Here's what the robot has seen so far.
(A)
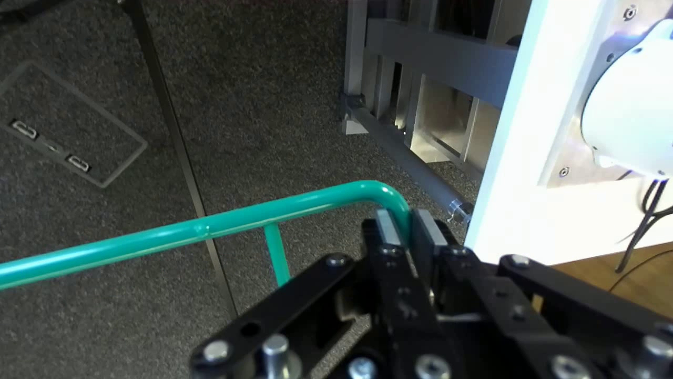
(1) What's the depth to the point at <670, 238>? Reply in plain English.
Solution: Around 689 mm.
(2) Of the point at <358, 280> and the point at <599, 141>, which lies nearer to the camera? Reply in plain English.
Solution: The point at <358, 280> sits closer.
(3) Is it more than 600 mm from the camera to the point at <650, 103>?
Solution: No
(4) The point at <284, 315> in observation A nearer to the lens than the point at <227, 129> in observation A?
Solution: Yes
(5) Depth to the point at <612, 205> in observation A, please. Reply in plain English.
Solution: The depth is 585 mm.
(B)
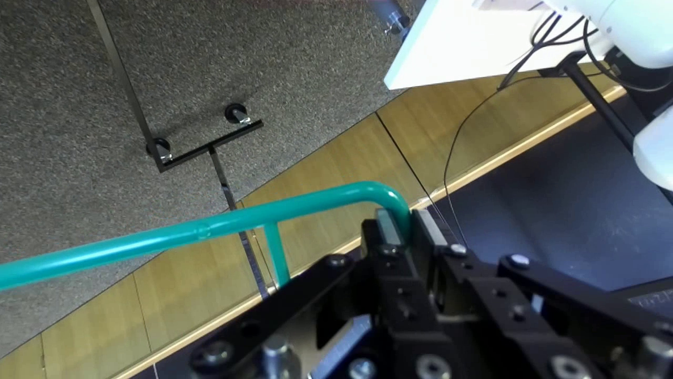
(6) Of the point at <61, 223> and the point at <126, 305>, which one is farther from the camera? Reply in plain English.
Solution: The point at <126, 305>, I'd say.
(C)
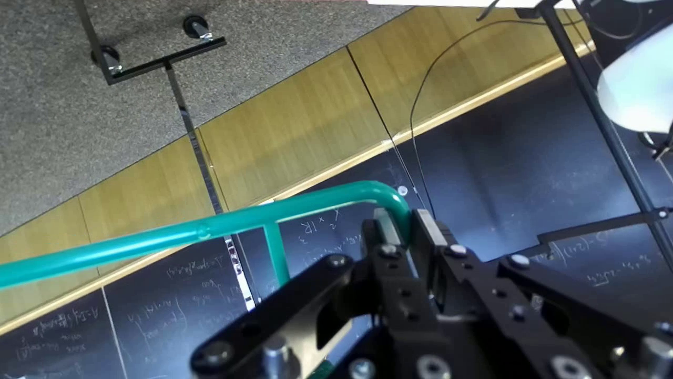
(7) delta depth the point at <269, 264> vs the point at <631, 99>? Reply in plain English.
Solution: Roughly 1676 mm.
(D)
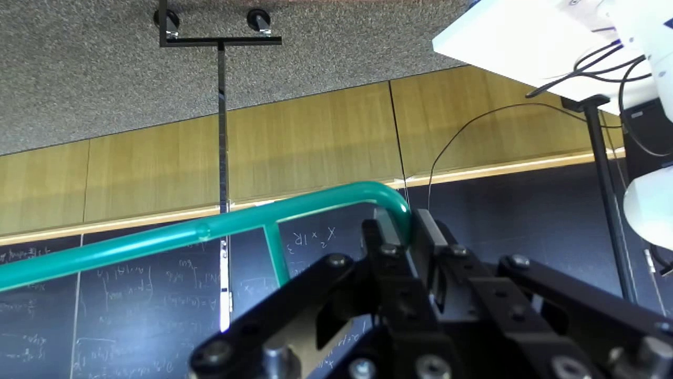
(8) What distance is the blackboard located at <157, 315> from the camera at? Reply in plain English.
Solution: 2134 mm from the camera.
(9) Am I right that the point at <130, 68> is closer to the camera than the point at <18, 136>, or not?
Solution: Yes
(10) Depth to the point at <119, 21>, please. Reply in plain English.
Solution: Looks like 1519 mm.
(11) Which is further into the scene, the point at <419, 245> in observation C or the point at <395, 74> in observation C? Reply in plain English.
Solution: The point at <395, 74> in observation C.
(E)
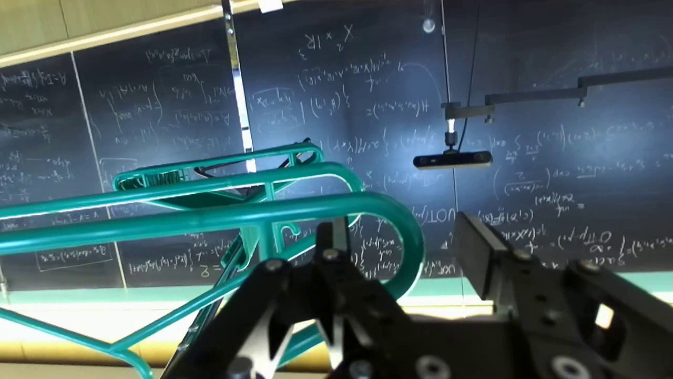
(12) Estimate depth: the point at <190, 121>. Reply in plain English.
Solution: Approximately 2058 mm.
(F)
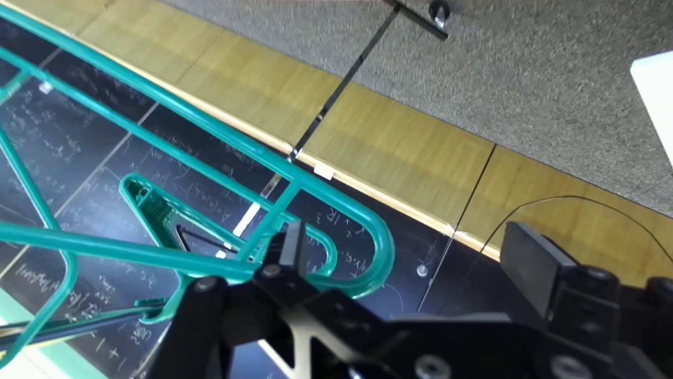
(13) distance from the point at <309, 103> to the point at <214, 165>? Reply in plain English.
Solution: roughly 741 mm
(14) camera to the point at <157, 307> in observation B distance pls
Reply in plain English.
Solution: Roughly 2508 mm.
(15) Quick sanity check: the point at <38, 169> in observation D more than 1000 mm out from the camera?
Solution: Yes
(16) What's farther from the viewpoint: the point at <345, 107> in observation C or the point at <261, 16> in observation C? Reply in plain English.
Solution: That would be the point at <345, 107> in observation C.
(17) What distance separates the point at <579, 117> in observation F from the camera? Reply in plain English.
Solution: 1738 mm from the camera.
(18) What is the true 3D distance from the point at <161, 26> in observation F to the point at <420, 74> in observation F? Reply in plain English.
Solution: approx 2060 mm
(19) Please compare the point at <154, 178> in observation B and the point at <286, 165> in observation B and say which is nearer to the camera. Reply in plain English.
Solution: The nearer one is the point at <154, 178> in observation B.
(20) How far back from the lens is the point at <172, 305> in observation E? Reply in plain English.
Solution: It's about 2294 mm away.
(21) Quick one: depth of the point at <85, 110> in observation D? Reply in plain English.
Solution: About 2172 mm.
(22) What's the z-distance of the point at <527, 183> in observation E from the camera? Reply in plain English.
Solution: Roughly 1729 mm from the viewpoint.
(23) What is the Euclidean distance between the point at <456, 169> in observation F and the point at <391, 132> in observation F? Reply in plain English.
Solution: I'd say 456 mm.
